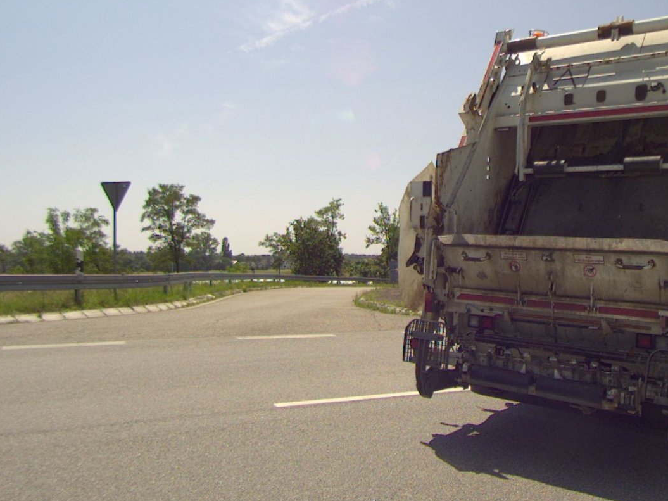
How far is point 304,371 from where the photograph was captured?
23.4 ft

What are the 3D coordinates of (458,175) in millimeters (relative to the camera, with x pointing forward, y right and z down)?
(5516, 1120, -651)

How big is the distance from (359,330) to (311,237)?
4541 centimetres

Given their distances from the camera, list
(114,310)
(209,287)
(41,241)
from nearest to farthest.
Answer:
(114,310)
(209,287)
(41,241)

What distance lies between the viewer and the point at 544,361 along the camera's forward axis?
437 cm

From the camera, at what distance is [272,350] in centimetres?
849

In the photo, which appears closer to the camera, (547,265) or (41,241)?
(547,265)

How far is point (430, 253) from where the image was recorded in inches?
193

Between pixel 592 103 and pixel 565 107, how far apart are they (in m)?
0.23

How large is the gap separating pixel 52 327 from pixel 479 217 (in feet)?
26.2

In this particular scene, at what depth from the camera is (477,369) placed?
4.46 metres

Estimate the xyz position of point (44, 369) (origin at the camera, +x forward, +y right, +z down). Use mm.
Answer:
(7222, -3178, 1266)

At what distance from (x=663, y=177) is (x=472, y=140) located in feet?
5.51

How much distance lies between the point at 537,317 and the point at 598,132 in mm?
2290

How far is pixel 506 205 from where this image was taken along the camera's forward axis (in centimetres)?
582

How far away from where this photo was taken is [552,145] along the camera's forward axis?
5783 mm

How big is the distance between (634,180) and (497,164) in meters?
1.19

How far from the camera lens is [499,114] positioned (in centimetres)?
560

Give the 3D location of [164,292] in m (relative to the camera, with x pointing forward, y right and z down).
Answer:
(17.18, -4.47, 1.08)

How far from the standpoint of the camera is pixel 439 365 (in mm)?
4629

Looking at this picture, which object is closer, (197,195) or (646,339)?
(646,339)

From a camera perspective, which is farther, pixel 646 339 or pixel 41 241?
pixel 41 241

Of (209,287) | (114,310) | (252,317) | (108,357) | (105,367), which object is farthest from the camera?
(209,287)
